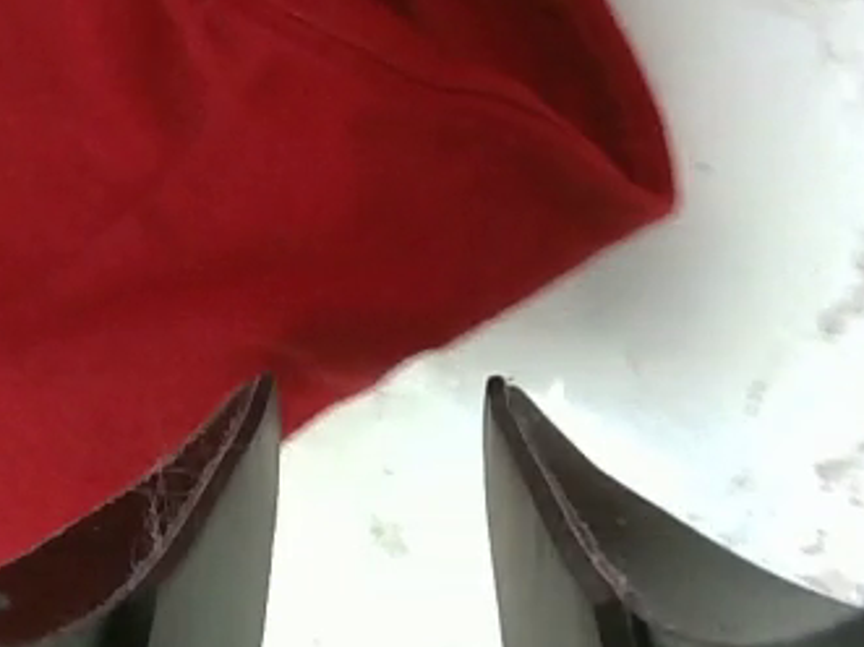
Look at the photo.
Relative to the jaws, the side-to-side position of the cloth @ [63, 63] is 5.4 cm to the left.
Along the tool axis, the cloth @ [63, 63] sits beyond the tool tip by 5.9 cm.
